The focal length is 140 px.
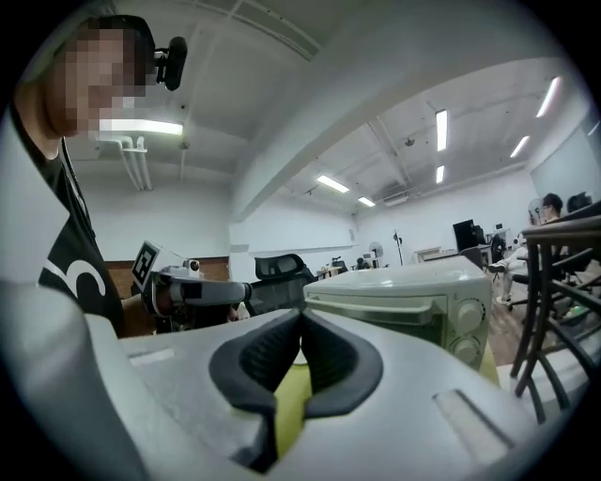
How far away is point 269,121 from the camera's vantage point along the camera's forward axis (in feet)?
5.542

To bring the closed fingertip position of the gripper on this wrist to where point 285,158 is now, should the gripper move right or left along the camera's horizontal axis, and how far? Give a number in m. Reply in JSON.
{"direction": "left", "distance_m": 0.192}

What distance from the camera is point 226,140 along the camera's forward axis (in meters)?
1.984

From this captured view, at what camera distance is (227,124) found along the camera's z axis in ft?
5.702

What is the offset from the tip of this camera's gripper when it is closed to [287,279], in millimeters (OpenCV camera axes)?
(-97, 230, 860)

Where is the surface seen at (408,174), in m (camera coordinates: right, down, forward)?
(3.509, -2.168, 3.808)

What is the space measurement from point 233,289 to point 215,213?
3219 millimetres

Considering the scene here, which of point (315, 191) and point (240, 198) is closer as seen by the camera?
point (240, 198)

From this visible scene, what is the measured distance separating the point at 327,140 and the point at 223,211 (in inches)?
103.44

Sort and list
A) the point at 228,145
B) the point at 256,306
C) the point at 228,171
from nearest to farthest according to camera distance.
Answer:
the point at 256,306 → the point at 228,145 → the point at 228,171

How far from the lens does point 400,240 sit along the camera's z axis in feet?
15.806

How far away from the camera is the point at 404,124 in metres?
2.146

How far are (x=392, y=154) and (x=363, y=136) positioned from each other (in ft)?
4.195

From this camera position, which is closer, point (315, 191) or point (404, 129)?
point (404, 129)

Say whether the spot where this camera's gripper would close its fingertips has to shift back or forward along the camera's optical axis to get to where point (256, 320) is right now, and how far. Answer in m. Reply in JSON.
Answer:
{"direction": "back", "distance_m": 0.025}

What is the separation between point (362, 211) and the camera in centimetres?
602.1

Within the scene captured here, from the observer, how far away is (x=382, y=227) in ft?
17.672

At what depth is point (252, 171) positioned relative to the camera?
2112mm

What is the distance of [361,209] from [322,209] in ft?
7.444

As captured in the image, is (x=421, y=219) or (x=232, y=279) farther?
(x=421, y=219)

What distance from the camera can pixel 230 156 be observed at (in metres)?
2.355

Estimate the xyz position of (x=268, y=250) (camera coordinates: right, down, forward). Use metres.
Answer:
(-0.823, 0.265, 3.299)

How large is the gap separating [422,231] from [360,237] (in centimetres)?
257.1

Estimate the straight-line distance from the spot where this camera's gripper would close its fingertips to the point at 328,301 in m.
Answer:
0.276

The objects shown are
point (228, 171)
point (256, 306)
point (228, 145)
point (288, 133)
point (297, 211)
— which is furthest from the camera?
point (297, 211)

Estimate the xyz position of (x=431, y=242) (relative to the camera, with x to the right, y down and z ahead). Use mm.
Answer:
(4600, 127, 3999)

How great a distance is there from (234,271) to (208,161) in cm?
228.9
